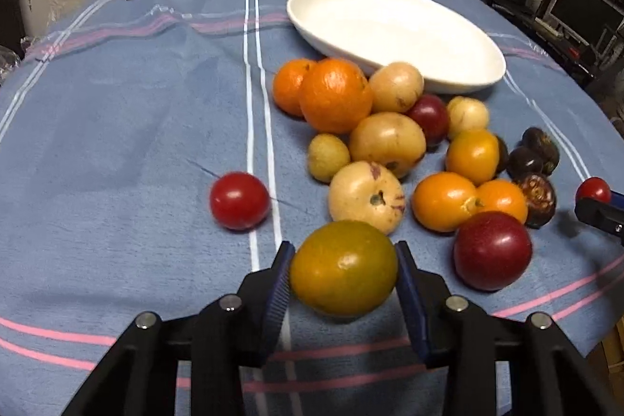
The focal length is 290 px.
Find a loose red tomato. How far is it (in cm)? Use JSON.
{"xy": [239, 200], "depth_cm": 13.5}
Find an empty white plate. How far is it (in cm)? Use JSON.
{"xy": [437, 85], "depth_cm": 22.4}
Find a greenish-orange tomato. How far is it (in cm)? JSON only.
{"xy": [342, 276], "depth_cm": 9.5}
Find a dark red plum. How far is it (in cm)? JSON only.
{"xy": [492, 249], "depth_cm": 12.0}
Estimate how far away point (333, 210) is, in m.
0.147
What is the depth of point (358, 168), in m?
0.148
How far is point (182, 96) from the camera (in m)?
0.203
